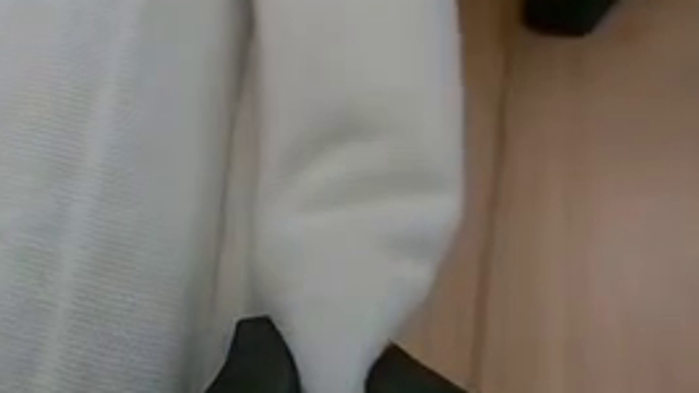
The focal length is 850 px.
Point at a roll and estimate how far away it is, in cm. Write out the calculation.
Position in the image: (339, 313)
Edges: (254, 195), (461, 188)
Span in pixels = √((461 - 254)² + (195 - 188)²) = 207 px
Physical span ≈ 2.4 cm
Depth = focal length · physical span / span in pixels = 850 · 2.4 / 207 = 9.9 cm
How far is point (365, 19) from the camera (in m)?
0.104
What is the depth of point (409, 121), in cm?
10.0
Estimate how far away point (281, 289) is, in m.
0.095
